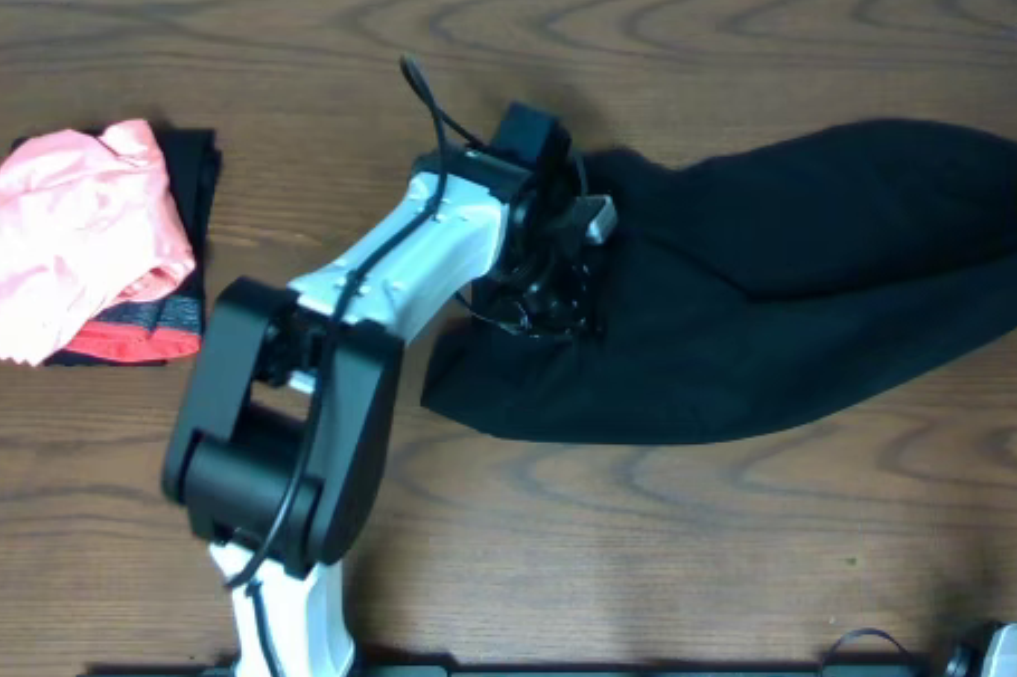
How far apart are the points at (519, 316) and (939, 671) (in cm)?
40.7
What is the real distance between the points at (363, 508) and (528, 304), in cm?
29.4
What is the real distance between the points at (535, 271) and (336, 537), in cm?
31.4
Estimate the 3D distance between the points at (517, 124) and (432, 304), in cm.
20.4
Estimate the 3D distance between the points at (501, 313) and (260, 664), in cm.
32.9
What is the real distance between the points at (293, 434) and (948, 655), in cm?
48.9
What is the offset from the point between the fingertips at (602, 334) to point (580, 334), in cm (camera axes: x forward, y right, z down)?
-6.7, -2.0, -0.2
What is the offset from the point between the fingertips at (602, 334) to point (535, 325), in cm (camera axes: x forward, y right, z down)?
-8.0, -5.6, -0.9
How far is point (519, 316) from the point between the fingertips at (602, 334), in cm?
10.4
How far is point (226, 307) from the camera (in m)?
0.493
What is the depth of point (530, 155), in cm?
73.9
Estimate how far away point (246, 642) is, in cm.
61.6
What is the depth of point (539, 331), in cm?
83.1
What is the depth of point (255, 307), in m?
0.494
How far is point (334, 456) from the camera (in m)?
0.487
